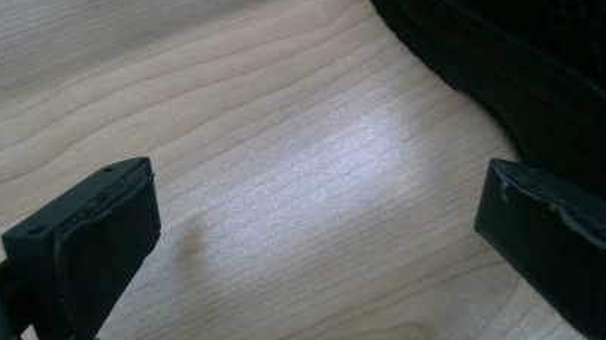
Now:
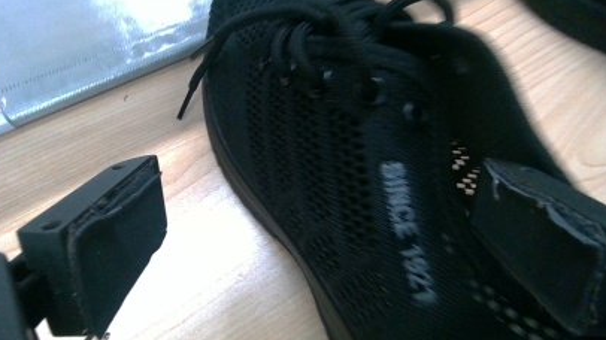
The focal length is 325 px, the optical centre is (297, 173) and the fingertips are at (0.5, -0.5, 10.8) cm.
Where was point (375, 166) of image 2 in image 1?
out of view
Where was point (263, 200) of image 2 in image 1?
[485, 24]
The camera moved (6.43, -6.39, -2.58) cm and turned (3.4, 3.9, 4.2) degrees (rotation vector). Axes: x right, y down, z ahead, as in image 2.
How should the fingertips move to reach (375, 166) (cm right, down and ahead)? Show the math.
In image 1: out of view, so can't triangulate
Estimated depth: about 11.8 cm
Right of the camera = (x - centre x) * depth / focal length = (375 - 297) * 11.8 / 325 = 2.8 cm
Down from the camera = (y - centre y) * depth / focal length = (166 - 173) * 11.8 / 325 = -0.3 cm
From the fingertips = (right, down, depth) - fingertips = (2.8, -0.3, 11.8) - (0.5, -0.5, 10.8) = (2.3, 0.2, 1.0) cm
Between the fingers? maybe
